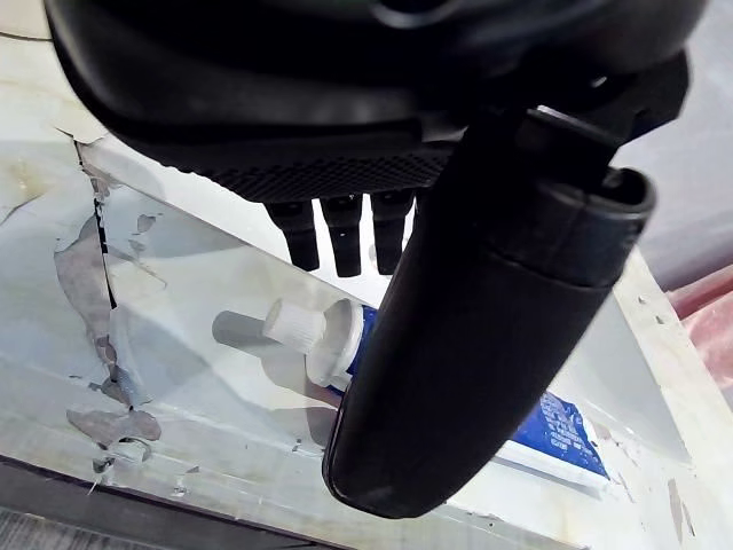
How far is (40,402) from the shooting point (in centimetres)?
10.4

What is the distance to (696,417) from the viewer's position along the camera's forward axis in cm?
40.4

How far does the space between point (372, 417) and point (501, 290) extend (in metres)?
0.039

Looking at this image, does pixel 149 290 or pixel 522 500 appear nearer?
pixel 149 290

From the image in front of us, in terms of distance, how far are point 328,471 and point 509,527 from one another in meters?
0.130

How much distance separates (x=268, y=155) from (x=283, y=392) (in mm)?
106

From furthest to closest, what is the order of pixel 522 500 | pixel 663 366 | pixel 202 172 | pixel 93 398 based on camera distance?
pixel 663 366 → pixel 522 500 → pixel 93 398 → pixel 202 172

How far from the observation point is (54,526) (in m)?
0.098

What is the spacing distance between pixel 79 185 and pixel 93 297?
51mm

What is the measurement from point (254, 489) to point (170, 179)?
0.149 m

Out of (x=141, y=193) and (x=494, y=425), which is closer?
(x=494, y=425)

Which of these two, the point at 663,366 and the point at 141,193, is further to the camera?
the point at 663,366

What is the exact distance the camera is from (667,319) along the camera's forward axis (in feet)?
1.775

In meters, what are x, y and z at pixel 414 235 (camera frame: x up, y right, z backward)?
(0.009, 0.005, -0.061)

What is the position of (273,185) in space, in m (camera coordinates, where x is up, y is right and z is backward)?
(0.022, -0.023, -0.073)

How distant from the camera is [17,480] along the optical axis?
0.316 ft

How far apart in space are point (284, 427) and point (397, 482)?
0.069 m

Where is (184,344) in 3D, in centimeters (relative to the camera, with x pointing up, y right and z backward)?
(-2.1, -7.6, -13.2)

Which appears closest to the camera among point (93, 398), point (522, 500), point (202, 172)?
point (202, 172)

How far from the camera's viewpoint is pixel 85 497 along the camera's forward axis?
0.102 meters

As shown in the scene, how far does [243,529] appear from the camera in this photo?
0.376 feet

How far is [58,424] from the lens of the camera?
10.4 centimetres

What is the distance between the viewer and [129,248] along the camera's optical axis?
5.49 inches
